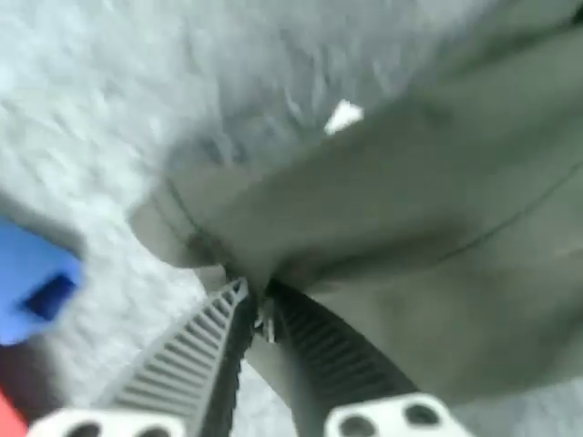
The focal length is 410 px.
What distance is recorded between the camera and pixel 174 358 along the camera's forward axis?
0.09 m

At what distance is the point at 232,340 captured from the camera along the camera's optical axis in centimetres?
10.1

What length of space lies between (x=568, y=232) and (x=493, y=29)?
77 millimetres

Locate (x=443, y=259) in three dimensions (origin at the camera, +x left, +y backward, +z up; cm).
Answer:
(-5.7, -15.2, -1.5)

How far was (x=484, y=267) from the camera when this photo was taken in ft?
0.50

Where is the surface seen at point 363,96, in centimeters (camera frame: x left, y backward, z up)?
(-2.6, -14.7, 4.4)

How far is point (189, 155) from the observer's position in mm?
155

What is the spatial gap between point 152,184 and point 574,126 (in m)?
0.15

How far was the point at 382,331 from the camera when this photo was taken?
159 millimetres

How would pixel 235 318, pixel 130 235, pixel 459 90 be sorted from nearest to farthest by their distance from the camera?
pixel 235 318 → pixel 459 90 → pixel 130 235

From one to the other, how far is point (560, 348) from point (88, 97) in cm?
20.7

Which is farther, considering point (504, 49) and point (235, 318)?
point (504, 49)

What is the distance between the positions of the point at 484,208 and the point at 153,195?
122 millimetres

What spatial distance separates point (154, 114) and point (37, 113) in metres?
0.04

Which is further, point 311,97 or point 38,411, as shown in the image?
point 38,411

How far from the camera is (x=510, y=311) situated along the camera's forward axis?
15.9 cm

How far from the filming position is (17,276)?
14.6cm

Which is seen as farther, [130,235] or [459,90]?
[130,235]

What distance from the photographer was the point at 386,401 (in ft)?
0.25

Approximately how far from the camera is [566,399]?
0.574 feet

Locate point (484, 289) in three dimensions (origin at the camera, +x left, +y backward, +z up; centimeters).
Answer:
(-7.3, -15.4, -2.7)

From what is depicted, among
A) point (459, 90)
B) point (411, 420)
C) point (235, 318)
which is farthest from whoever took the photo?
point (459, 90)

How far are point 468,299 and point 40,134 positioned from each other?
17.3 centimetres
